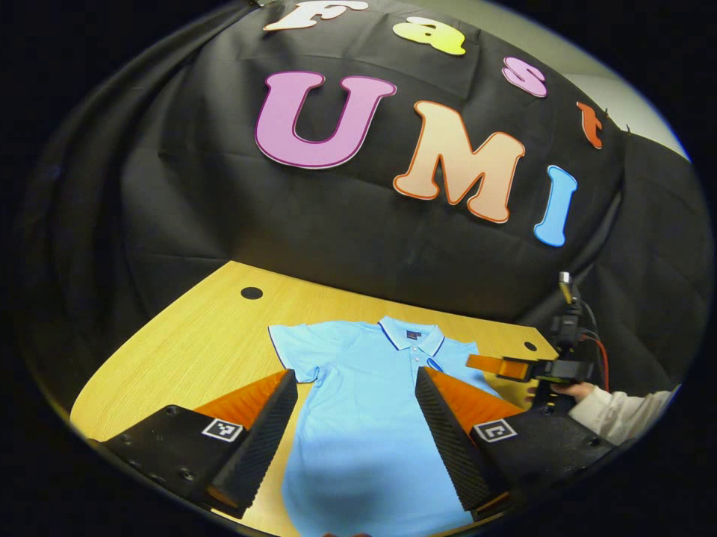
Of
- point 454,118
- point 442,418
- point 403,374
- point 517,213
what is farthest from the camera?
point 517,213

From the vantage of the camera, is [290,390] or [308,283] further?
[308,283]

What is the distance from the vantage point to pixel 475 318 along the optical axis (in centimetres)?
64.6

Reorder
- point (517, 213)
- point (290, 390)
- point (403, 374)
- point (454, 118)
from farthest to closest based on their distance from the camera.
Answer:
point (517, 213), point (454, 118), point (403, 374), point (290, 390)

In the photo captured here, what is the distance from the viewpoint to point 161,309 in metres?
0.565

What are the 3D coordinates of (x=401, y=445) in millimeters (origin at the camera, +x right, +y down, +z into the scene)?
(59, 277, 239)

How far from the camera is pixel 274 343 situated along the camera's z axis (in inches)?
15.18

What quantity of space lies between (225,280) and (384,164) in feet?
1.602

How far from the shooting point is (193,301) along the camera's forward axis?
40.5 cm

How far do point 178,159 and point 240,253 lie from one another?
0.367m

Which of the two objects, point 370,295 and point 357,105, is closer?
point 357,105

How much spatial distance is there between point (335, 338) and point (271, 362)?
149 millimetres

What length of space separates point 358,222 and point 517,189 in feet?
1.497

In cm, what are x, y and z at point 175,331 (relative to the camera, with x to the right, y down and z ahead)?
(-32.3, 12.3, 31.5)

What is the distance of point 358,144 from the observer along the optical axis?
479 millimetres

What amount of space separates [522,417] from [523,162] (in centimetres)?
70.2

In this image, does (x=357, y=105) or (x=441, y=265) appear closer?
(x=357, y=105)

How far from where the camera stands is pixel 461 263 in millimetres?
601

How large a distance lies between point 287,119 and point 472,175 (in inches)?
18.78

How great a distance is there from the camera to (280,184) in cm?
52.0

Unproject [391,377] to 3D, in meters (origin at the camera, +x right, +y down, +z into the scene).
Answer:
(0.059, 0.219, 0.383)

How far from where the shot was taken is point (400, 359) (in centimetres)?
43.7

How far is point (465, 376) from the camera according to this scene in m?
0.411
